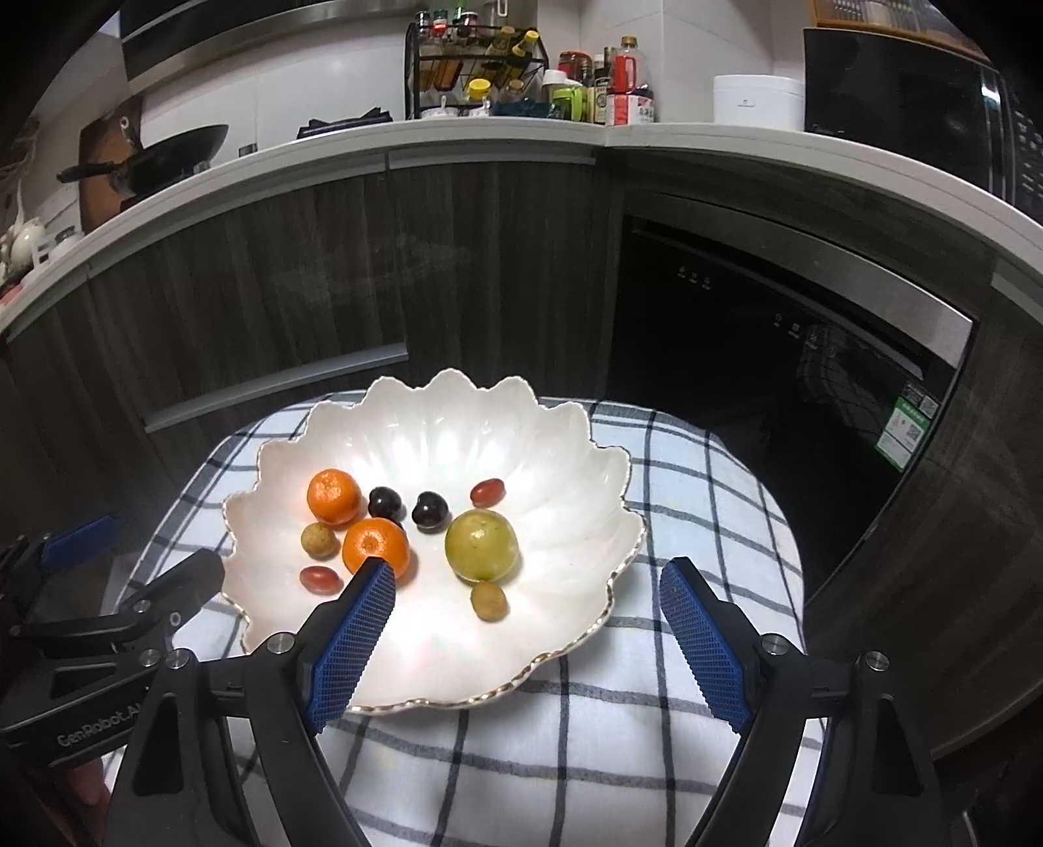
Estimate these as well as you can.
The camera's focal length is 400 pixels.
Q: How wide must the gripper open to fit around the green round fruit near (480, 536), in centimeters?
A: It measures about 4.7 cm.
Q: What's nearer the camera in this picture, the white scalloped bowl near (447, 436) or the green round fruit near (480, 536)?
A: Closer: the green round fruit
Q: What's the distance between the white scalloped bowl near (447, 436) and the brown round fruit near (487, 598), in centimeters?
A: It comes to 16.3 cm.
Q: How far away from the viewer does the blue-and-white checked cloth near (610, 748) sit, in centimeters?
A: Estimated at 17.7 cm.
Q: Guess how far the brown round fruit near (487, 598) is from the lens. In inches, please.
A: Approximately 9.2 in.
